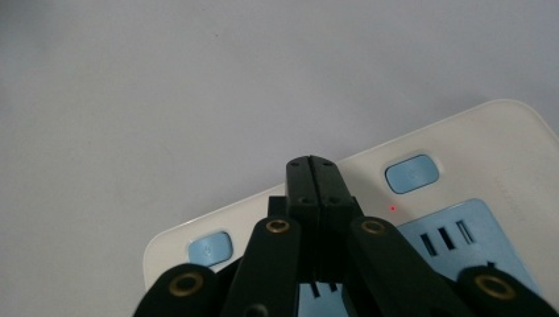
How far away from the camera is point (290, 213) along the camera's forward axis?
7.5cm

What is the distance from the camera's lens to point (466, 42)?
145 millimetres

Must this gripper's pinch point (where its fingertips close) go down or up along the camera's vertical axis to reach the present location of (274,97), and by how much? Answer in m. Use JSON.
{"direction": "up", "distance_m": 0.041}

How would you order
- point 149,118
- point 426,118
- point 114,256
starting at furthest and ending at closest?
point 149,118 > point 114,256 > point 426,118

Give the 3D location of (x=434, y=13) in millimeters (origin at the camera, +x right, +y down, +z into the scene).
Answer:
(85, -79, 155)

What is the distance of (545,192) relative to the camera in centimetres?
9.4

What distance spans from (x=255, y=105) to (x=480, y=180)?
11.3 cm

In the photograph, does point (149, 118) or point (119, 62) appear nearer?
point (149, 118)

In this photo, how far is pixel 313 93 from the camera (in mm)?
158

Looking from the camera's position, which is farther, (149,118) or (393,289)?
(149,118)

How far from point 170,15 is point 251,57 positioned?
8.2cm

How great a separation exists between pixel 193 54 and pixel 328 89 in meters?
0.10

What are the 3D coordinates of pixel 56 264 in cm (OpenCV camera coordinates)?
(-13.0, 6.2, 16.6)

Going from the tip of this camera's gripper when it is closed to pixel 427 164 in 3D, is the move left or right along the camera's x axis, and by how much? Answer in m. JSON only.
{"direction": "right", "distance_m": 0.046}

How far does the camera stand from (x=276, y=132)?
0.16 meters

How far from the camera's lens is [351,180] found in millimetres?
111

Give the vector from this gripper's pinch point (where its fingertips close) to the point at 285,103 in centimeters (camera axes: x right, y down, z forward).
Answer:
(-0.5, -3.7, 4.8)

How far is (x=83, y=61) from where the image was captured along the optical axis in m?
0.22

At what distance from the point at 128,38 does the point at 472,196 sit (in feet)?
0.77

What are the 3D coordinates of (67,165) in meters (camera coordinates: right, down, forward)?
(-0.140, 0.005, 0.188)

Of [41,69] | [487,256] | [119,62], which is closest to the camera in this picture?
[487,256]

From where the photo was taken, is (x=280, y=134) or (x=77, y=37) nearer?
(x=280, y=134)

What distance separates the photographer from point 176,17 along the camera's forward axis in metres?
0.21

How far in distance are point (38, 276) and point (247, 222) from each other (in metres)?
0.14

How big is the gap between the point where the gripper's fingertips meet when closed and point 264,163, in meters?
0.04

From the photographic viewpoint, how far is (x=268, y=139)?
15.6 centimetres

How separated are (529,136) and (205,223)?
12.6cm
